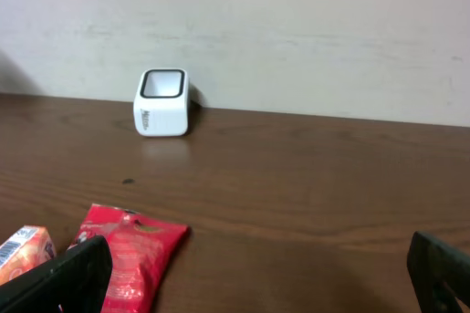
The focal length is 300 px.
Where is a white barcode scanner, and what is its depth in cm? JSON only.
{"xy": [161, 100], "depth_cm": 48.1}
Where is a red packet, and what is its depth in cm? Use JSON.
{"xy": [142, 237], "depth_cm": 27.1}
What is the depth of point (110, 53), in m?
0.592
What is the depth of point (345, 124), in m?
0.563
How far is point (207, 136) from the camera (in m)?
0.511
